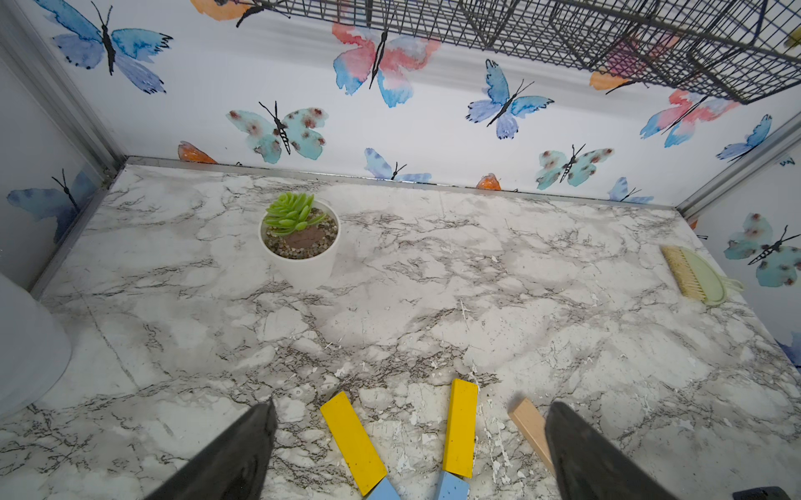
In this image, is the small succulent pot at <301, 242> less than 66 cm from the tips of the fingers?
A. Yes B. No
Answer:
A
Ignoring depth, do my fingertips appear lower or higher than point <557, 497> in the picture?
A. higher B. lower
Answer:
A
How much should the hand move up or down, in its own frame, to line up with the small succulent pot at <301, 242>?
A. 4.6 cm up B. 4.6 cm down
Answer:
B
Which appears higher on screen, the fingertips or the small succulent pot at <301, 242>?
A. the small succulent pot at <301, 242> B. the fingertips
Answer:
A
